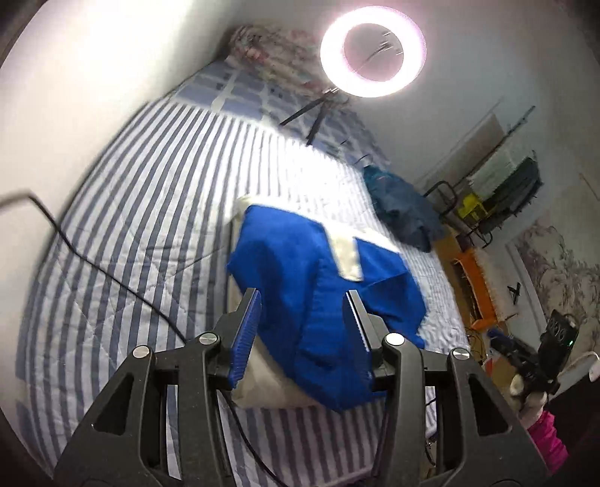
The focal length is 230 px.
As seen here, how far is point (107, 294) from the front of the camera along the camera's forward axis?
0.617ft

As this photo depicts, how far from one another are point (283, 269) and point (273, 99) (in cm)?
83.9

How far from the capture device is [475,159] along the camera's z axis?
7.100 feet

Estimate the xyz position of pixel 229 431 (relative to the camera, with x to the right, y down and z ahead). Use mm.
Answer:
(-77, 211, 178)

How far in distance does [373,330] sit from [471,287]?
2.190 metres

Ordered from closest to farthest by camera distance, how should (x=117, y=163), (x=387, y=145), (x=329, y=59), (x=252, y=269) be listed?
(x=252, y=269) → (x=117, y=163) → (x=329, y=59) → (x=387, y=145)

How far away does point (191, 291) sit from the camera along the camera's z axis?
9.95 inches

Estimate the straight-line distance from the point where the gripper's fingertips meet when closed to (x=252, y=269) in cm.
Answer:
11.4

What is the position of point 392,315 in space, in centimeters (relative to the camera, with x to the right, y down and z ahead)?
(12.9, 10.8, 29.1)

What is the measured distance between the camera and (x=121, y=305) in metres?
0.192

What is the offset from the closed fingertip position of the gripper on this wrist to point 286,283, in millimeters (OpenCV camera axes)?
(-13, 12, 108)

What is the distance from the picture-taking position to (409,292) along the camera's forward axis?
323 millimetres

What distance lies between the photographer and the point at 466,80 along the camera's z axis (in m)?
1.349

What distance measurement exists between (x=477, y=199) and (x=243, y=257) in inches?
110.81

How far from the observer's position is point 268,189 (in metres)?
0.443

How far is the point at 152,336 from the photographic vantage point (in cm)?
19.8

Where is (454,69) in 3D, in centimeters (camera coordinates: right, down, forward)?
(138.2, -150.5, 128.3)

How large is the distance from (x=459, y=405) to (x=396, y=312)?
28.3cm

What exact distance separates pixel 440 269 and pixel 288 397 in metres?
0.707

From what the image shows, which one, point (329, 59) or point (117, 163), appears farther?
point (329, 59)

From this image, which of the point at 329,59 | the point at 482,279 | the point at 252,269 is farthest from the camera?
the point at 482,279

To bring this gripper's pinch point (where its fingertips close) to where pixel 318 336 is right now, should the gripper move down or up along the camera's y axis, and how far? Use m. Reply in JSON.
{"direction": "down", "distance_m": 0.067}

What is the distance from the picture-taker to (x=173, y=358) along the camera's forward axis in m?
0.069

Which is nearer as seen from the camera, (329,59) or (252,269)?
(252,269)

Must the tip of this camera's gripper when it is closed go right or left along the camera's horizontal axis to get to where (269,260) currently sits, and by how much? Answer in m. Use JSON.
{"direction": "left", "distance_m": 0.032}

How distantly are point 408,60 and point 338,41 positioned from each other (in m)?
0.197

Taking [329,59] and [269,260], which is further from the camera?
[329,59]
